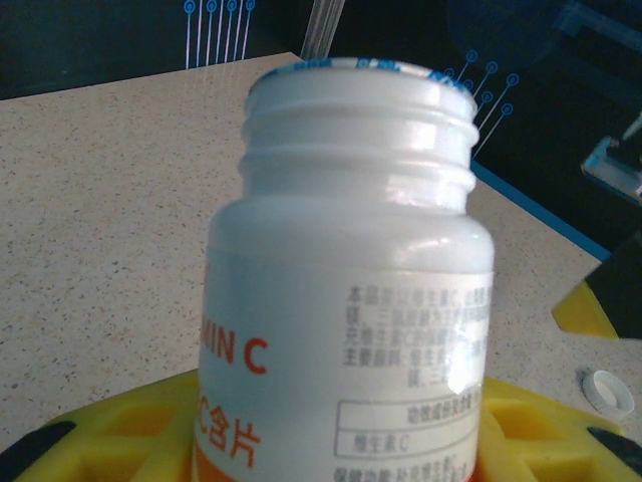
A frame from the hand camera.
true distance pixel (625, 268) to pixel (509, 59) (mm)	475
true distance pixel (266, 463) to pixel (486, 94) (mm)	675
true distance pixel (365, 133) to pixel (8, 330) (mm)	317
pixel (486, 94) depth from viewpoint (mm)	613
